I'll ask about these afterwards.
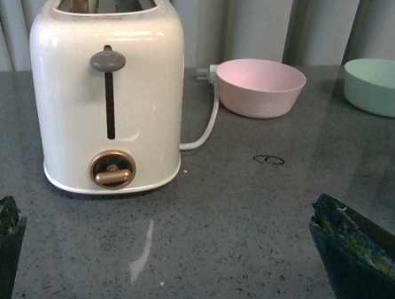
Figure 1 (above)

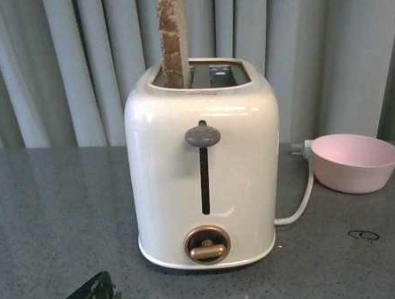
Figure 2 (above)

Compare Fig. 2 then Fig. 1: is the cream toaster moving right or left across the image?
left
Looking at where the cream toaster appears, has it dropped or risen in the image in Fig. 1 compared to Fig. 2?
risen
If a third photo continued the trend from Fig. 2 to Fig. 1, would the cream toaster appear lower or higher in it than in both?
higher
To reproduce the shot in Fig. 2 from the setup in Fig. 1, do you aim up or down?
up
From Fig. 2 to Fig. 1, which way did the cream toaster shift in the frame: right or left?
left
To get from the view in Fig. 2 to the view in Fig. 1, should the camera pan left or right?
right
